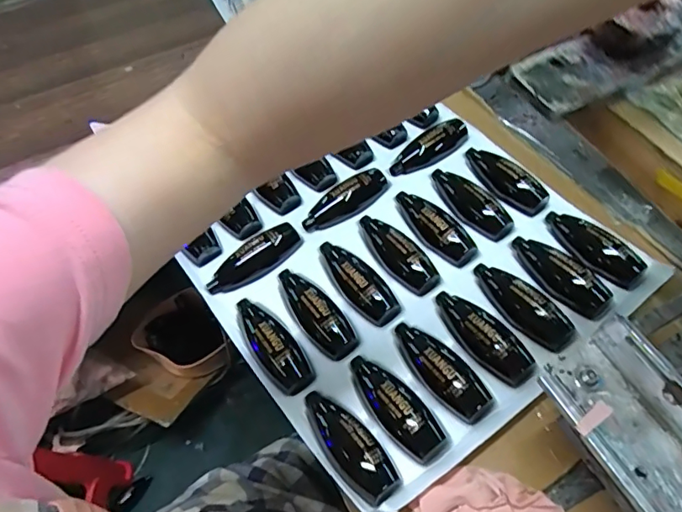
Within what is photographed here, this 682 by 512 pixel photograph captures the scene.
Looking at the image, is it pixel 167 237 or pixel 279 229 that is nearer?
pixel 167 237

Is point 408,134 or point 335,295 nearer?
point 335,295

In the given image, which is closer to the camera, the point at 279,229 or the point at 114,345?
the point at 279,229

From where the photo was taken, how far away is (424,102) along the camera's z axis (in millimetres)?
198

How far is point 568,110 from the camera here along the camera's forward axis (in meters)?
0.19

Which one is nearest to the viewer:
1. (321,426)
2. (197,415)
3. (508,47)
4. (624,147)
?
(508,47)

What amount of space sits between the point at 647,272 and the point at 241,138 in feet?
1.41

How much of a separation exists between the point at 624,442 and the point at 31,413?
11.49 inches

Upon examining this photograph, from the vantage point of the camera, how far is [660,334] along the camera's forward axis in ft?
1.06

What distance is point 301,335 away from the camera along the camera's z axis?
18.82 inches

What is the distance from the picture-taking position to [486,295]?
1.600ft

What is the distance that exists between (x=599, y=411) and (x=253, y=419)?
3.686 ft

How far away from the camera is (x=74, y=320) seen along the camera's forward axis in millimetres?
185

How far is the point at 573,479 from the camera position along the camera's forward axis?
1.359 feet

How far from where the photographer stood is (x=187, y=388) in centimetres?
114.8

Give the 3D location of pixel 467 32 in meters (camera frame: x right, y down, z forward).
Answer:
(0.042, -0.074, 0.168)

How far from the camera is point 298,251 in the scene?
0.52 m

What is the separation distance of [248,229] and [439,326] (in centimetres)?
22.3

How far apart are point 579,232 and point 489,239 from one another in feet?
0.41

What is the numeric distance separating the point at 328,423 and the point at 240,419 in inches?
35.33

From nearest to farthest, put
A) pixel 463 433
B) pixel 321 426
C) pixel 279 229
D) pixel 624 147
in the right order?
pixel 624 147 → pixel 463 433 → pixel 321 426 → pixel 279 229

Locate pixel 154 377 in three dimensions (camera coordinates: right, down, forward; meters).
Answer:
(-0.438, 0.286, 1.203)

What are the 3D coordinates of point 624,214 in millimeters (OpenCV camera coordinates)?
(314, -46, 563)
